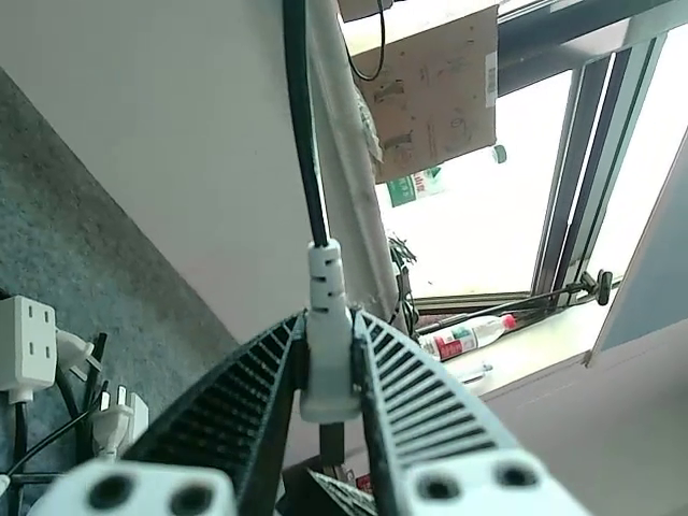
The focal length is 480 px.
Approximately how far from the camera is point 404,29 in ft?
1.496

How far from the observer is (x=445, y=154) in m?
0.549

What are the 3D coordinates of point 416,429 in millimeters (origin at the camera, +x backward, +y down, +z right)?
(-86, 30, 13)

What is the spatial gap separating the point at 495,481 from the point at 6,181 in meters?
0.374

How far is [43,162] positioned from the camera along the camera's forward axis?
39.3 cm

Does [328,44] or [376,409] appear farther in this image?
[328,44]

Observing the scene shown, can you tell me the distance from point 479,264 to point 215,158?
2.486 feet

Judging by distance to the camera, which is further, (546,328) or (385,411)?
(546,328)

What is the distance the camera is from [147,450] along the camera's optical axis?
8.2cm

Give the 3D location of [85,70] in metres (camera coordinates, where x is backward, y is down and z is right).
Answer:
(-0.406, -0.157, -0.216)

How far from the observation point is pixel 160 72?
42.3cm

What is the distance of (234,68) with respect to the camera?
0.436 meters

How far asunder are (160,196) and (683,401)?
1.325 meters

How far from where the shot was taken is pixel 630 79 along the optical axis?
77.7 centimetres

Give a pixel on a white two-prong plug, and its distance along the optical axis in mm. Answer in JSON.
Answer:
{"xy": [325, 356], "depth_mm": 119}

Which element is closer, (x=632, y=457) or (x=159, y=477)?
(x=159, y=477)

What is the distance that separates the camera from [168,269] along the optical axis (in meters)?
0.579

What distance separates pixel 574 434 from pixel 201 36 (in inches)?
47.05
